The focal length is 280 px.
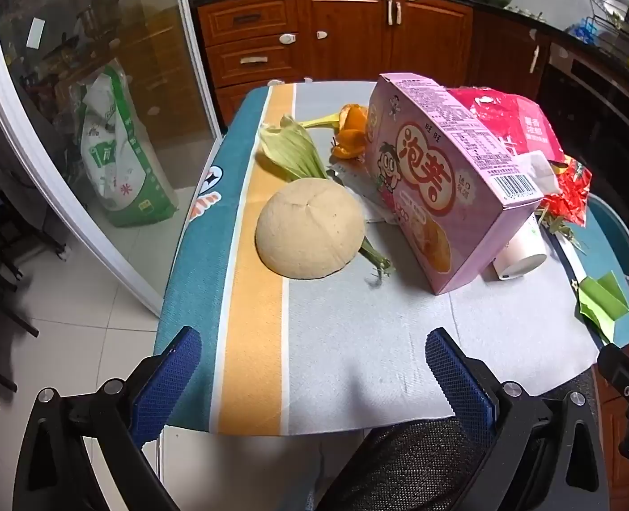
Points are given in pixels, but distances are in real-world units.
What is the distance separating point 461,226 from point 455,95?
0.604 feet

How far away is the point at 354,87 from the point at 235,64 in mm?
827

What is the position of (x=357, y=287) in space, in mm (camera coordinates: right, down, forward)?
(35, 26, 224)

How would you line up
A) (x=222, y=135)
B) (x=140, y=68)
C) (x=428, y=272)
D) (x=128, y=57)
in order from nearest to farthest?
1. (x=428, y=272)
2. (x=128, y=57)
3. (x=140, y=68)
4. (x=222, y=135)

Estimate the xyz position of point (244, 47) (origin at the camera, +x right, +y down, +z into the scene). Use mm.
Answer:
(-297, -898, 907)

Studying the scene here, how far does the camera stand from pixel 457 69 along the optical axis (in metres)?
0.988

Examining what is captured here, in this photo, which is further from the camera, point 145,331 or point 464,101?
point 145,331

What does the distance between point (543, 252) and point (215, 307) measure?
0.287 m

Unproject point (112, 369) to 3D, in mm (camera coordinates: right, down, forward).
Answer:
(-624, 356, 629)

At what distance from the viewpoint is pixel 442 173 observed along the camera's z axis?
0.164 m

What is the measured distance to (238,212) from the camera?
11.13 inches

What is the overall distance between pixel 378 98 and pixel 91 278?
3.770ft

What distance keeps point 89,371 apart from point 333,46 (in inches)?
61.58

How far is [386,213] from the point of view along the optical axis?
0.264m

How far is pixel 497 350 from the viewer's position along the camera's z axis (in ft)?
0.588

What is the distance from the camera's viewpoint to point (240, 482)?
484mm

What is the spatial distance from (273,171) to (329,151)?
0.257 ft

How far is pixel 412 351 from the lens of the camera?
0.189 meters

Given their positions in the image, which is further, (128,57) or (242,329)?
(128,57)

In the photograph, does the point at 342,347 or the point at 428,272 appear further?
the point at 428,272

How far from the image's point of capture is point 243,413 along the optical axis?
0.167 metres

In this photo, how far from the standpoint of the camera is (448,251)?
18.1 cm

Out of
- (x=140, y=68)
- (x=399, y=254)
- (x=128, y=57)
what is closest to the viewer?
(x=399, y=254)
